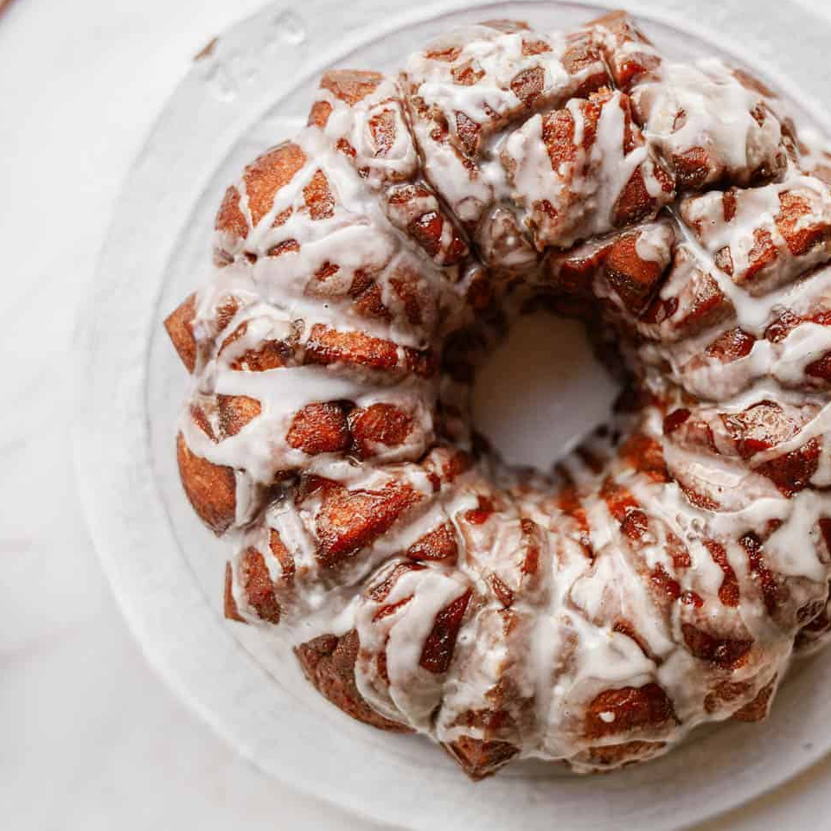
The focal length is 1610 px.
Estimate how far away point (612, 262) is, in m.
0.535
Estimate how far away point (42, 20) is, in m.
0.643
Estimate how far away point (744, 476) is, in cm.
53.3
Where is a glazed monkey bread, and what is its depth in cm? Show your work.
Position in the image: (631, 505)
Endpoints: (488, 23), (604, 765)
Span in pixels = sqrt((604 - 488)^2 + (765 - 23)^2) = 751 px
Real span ≈ 25.0 cm
Distance = focal length * real span / span in pixels = 1610 * 25.0 / 751 = 53.6 cm
